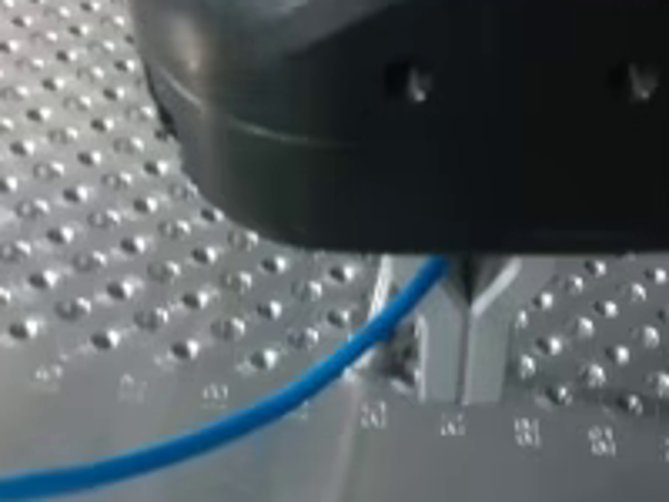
- pixel [403, 490] camera depth (m): 0.234
- lens-to-pixel [15, 165] distance (m): 0.314
- pixel [142, 145] or pixel [55, 393] farther away: pixel [142, 145]
- pixel [650, 393] → pixel [403, 490] length (m): 0.083
- pixel [148, 145] z distance from camera (m): 0.333
- pixel [75, 252] depth value (m): 0.286
- pixel [650, 393] depth from viewpoint (m): 0.273
